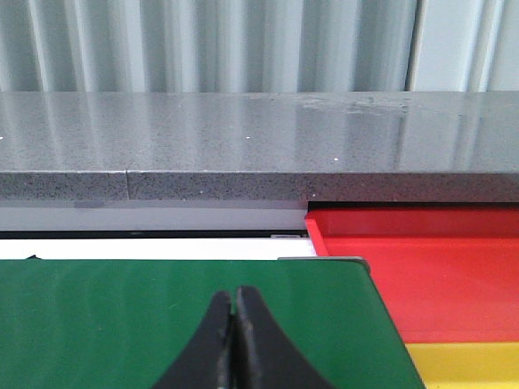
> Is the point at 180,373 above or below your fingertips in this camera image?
In the camera image, the point at 180,373 is below the fingertips.
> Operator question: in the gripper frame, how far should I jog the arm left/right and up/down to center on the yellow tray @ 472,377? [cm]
Shift 18.0 cm right and 17.0 cm down.
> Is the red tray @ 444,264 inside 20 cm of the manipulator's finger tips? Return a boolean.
false
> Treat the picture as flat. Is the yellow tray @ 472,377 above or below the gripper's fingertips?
The yellow tray @ 472,377 appears below the gripper's fingertips in the picture.
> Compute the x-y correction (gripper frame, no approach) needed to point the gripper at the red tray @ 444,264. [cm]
The gripper should go 23.7 cm right and 16.6 cm down.
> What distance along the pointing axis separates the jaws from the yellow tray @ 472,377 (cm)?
Estimated 16.5 cm.
